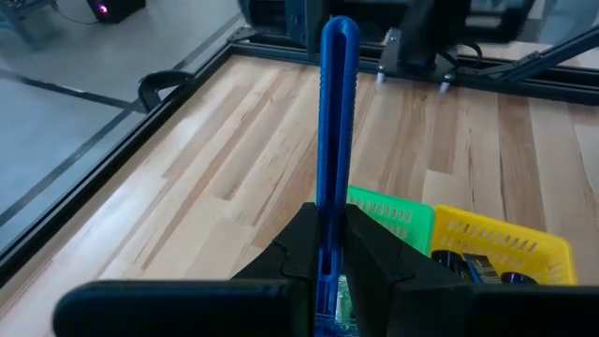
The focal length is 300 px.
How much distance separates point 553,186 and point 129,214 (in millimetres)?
537

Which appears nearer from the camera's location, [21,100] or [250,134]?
[250,134]

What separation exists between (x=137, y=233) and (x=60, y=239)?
97mm

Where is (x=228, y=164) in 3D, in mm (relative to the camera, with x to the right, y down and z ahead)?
(-105, -10, 437)

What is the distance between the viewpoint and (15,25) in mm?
2963

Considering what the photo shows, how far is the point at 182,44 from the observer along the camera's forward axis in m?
2.830

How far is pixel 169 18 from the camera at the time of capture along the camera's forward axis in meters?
3.255

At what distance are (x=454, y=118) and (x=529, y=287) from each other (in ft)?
1.608

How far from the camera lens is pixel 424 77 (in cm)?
52.6

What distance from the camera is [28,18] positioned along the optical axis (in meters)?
3.399

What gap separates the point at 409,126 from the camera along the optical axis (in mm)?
462

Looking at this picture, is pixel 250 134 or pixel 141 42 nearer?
pixel 250 134

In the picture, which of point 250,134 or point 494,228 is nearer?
point 494,228

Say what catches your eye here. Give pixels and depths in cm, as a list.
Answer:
- blue toothbrush (334,111): 9.0 cm

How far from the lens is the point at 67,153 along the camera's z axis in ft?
6.239

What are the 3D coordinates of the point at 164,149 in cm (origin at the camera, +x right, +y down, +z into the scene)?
(-21.2, -3.4, 46.8)

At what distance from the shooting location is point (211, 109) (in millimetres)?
529

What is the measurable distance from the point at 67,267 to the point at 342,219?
388 mm
